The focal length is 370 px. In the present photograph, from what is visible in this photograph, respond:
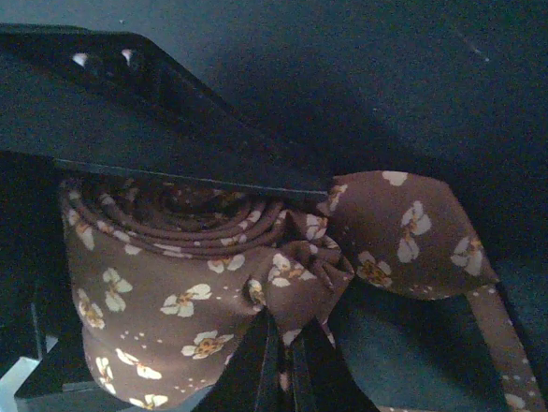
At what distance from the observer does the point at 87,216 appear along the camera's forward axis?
0.277ft

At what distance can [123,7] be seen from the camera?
148 millimetres

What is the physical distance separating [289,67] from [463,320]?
0.262ft

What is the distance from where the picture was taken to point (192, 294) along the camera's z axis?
81mm

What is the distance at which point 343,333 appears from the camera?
0.109 m

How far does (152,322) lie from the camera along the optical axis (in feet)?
0.268

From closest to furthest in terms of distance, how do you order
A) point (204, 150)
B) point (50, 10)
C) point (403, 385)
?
point (204, 150) < point (403, 385) < point (50, 10)

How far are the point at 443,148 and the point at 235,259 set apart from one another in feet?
0.176

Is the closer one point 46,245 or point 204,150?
point 204,150

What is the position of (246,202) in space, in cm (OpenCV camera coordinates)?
(-0.7, -0.1, 9.8)

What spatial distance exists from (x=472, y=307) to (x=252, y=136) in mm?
68

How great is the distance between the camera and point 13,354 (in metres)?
0.118

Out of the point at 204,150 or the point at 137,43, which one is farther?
the point at 137,43

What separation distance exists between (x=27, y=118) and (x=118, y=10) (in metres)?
0.107

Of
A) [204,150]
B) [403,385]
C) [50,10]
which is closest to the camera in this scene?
[204,150]

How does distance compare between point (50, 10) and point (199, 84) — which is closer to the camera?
point (199, 84)

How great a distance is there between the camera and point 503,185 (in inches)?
3.01

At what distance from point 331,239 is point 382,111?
34mm

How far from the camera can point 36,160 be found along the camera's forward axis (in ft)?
0.310

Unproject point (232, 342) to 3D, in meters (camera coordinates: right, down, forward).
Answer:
(-0.010, 0.034, 0.090)

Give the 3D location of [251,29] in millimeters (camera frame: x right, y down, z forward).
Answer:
(-7, -53, 109)

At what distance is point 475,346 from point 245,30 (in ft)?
0.350

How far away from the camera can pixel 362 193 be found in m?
0.088
